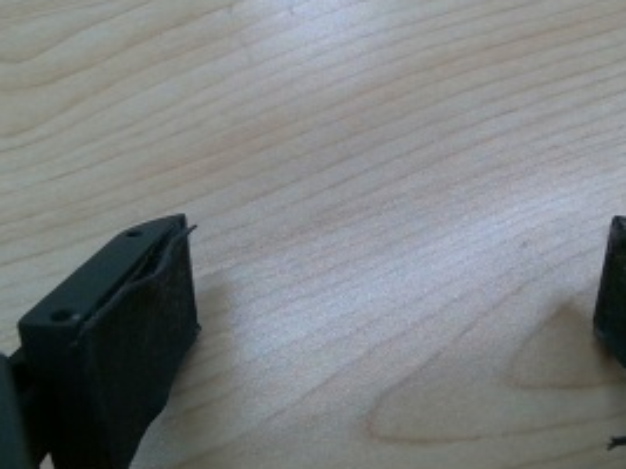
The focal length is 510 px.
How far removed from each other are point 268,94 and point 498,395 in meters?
0.088

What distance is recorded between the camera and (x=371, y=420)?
0.306 feet

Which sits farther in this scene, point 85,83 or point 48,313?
point 85,83

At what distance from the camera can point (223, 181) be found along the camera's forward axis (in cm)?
11.9

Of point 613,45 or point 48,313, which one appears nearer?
point 48,313

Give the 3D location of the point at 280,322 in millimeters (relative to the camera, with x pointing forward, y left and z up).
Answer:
(103, 6, -18)

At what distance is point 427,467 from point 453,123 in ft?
0.257

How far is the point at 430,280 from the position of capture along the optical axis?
4.16 inches

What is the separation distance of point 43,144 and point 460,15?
114mm

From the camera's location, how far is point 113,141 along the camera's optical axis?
12.6 centimetres

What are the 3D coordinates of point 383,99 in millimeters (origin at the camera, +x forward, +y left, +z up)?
(128, -18, 34)

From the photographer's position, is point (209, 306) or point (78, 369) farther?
point (209, 306)

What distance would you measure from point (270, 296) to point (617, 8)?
126 mm

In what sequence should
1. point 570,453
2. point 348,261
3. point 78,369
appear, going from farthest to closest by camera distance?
point 348,261 > point 570,453 > point 78,369

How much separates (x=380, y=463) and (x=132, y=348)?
0.159ft

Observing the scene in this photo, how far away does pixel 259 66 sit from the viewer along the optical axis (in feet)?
0.440

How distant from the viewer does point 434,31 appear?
137 mm

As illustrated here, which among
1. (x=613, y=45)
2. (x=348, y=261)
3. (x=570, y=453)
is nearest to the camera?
(x=570, y=453)

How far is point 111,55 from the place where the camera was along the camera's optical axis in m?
0.139

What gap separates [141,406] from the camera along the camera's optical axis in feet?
0.240

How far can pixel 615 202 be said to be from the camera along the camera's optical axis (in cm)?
11.1

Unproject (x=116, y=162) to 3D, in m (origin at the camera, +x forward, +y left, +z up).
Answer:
(0.123, 0.046, 0.017)
